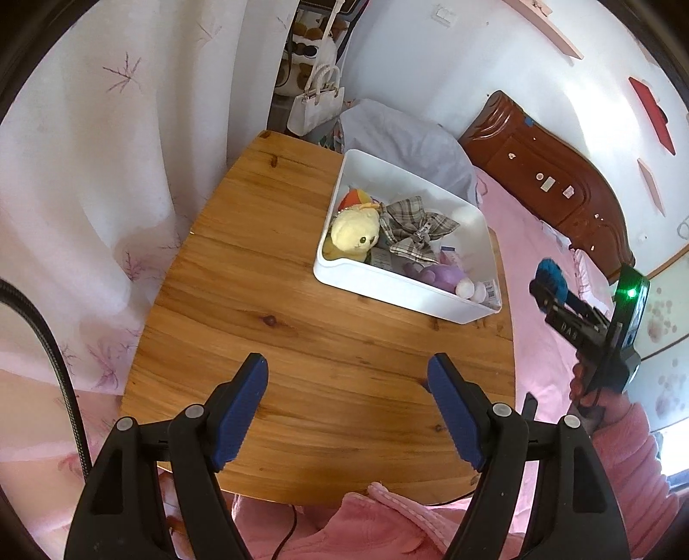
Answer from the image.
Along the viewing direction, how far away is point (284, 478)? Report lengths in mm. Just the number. 258
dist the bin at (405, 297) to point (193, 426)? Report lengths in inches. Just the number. 13.5
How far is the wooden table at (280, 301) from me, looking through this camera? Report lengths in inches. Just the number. 14.2
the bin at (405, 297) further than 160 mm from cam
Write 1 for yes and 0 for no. 1
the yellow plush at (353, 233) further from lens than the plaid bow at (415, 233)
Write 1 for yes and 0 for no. 0
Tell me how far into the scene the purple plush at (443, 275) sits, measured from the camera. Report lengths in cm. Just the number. 40.3
